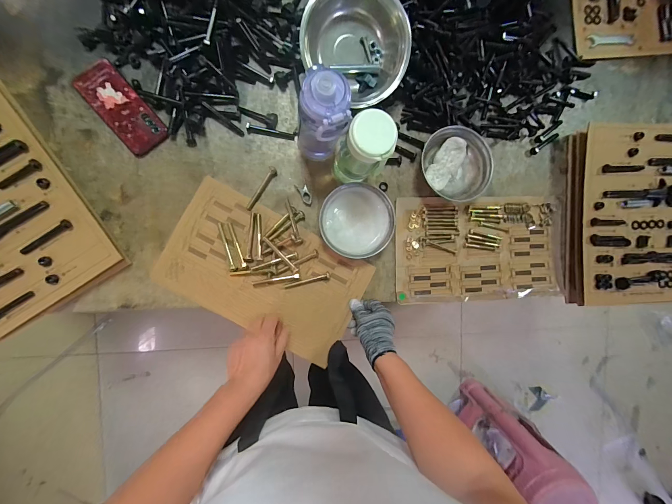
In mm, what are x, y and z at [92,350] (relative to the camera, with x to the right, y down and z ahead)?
(-1043, 421, 1263)

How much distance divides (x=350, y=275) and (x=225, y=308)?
0.26 metres

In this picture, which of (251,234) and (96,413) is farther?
(96,413)

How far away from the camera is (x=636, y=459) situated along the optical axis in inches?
73.70

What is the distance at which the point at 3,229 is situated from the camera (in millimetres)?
518

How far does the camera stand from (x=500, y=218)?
0.65m

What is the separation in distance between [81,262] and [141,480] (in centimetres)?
40.2

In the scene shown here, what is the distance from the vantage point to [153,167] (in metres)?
0.57

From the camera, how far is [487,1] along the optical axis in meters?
0.57

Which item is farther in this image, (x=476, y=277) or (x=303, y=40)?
(x=476, y=277)

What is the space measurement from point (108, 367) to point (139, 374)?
13.0 cm

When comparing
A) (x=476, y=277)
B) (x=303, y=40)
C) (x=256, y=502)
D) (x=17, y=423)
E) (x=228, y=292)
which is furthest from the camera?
(x=17, y=423)

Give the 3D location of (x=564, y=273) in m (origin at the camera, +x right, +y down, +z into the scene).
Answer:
(0.528, 0.049, 0.680)

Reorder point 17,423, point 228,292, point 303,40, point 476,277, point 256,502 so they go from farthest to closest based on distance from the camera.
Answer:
point 17,423 > point 476,277 > point 228,292 > point 303,40 > point 256,502

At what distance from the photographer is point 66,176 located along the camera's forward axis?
540mm

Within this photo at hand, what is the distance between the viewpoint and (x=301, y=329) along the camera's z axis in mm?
595

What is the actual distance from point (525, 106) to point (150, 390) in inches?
65.32

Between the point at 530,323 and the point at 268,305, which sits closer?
the point at 268,305

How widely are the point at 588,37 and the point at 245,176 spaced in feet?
2.79

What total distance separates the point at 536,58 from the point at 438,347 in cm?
122.3

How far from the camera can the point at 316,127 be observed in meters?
0.42

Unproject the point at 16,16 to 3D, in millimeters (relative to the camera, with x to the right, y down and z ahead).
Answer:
(-592, -438, 546)

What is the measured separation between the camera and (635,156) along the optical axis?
2.145 ft
